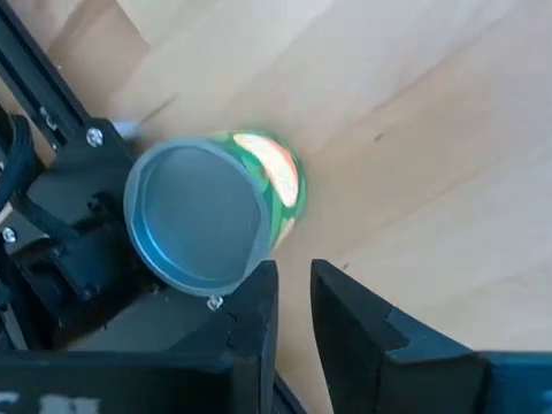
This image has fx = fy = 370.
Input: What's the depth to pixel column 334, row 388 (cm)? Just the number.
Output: 8.2
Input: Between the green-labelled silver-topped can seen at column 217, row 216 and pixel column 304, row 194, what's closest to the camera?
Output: green-labelled silver-topped can seen at column 217, row 216
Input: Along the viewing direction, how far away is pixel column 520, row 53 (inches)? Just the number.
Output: 5.7
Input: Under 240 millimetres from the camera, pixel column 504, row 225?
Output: Yes
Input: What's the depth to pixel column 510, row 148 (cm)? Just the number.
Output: 15.5
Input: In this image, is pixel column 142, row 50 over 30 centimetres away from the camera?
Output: No
